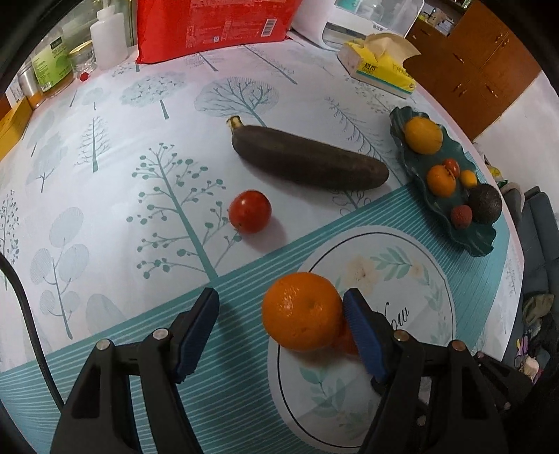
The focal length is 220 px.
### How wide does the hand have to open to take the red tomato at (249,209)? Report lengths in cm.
Somewhere near 2.7 centimeters.

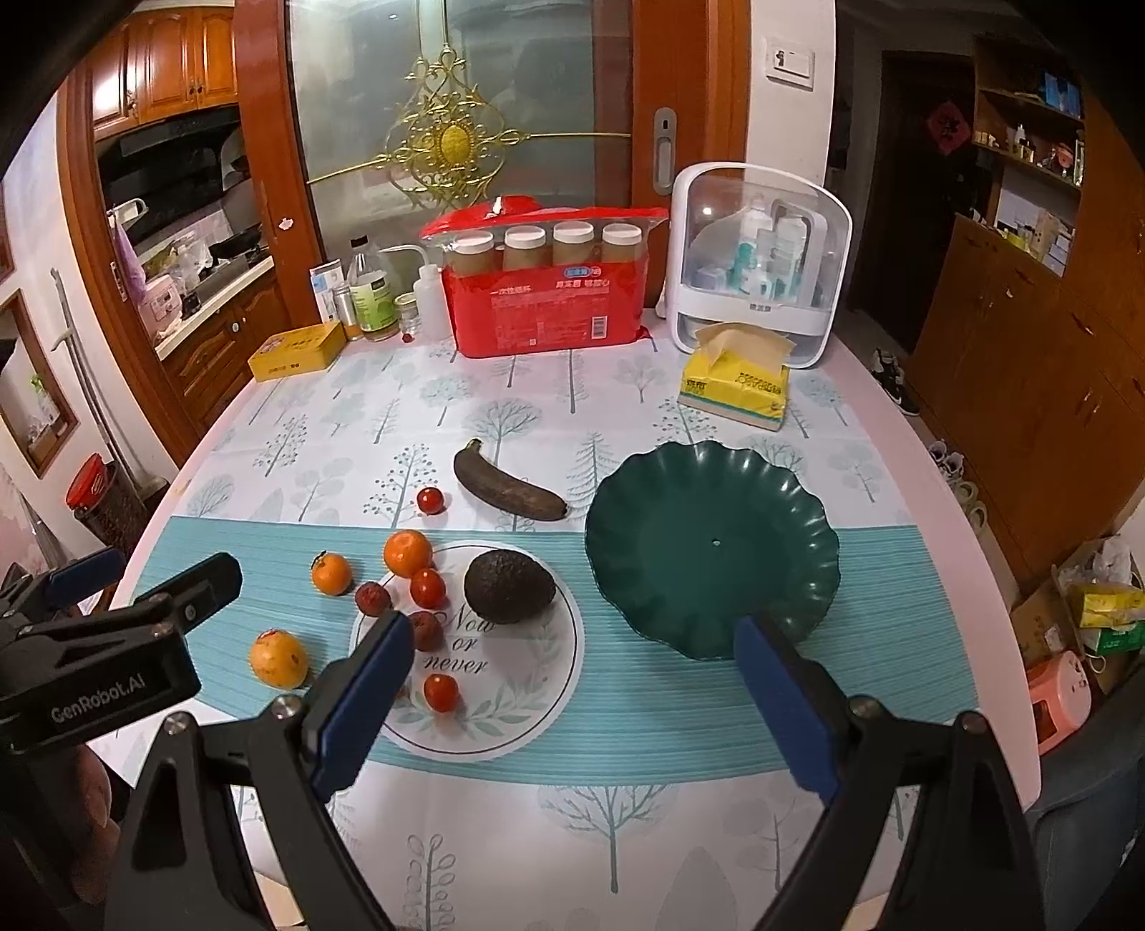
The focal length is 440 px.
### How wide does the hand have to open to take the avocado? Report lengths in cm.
Somewhere near 6.2 centimeters.

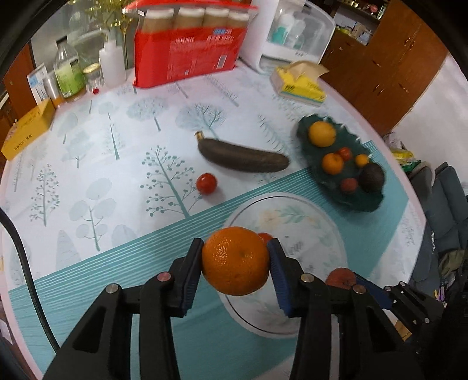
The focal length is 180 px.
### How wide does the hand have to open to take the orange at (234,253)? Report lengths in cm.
Somewhere near 4.0 centimeters.

